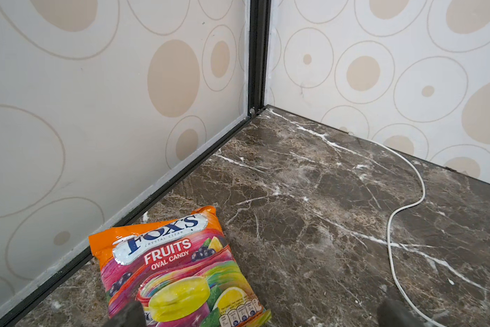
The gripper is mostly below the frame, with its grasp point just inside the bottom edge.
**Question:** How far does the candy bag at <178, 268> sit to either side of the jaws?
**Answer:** Left by 3.0 in

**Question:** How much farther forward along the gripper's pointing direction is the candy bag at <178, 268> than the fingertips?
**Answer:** 4.1 in

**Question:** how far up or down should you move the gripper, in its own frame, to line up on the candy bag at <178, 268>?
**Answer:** Down by 3.2 in

